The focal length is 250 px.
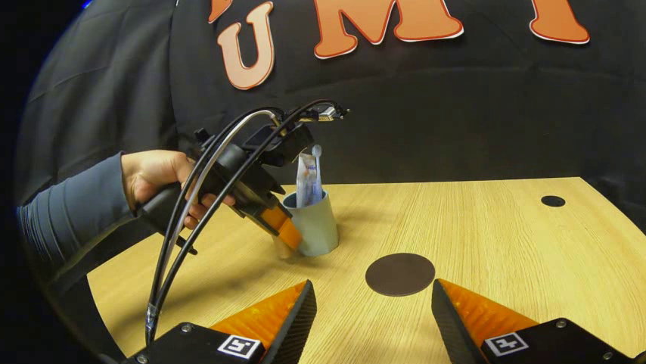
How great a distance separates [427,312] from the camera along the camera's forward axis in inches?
7.78

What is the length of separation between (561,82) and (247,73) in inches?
32.70

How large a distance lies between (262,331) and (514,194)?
1.694 feet

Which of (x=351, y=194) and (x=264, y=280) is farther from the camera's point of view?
(x=351, y=194)

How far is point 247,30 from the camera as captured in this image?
1.913 feet

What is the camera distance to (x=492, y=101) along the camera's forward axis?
1.282ft

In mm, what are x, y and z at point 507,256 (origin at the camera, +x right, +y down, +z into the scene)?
(234, 113, 236)

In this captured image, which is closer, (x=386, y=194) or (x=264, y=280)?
(x=264, y=280)

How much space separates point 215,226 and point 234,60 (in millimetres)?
572

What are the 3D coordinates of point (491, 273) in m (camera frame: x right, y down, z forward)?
(0.194, 0.127, 0.219)

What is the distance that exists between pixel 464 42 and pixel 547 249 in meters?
0.461

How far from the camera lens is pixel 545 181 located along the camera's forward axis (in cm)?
39.4

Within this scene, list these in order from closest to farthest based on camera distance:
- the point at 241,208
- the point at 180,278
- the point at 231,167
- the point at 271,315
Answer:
the point at 271,315, the point at 231,167, the point at 241,208, the point at 180,278

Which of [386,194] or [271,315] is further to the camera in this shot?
[386,194]

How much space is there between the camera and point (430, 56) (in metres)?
0.410

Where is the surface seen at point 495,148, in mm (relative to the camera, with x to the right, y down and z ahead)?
(380, -88, 442)

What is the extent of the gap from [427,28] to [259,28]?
0.472 m

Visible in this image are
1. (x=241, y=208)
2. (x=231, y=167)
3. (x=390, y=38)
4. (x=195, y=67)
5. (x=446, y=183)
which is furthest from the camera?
(x=195, y=67)

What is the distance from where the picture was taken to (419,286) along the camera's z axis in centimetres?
24.1

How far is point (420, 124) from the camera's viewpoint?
50.4 cm

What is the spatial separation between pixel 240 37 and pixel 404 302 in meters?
0.843

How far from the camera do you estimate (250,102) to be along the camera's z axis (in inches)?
27.95

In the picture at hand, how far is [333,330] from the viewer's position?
0.678 ft
